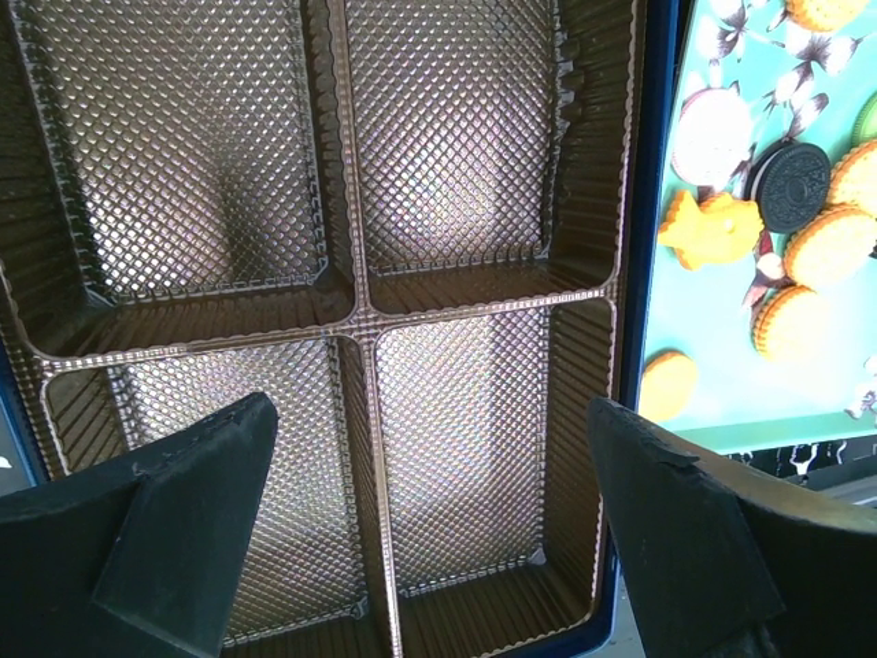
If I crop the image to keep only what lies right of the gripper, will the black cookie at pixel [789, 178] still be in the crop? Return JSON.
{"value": "yes"}

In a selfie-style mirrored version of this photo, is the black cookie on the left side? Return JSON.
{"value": "yes"}

